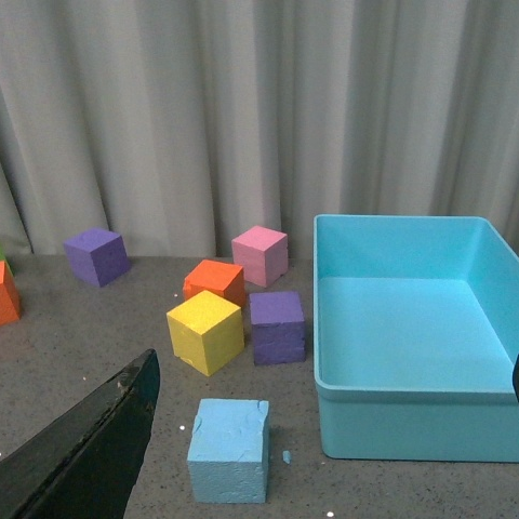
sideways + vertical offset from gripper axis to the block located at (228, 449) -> 59mm left / 225mm down.
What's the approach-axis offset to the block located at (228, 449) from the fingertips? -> Approx. 144mm.
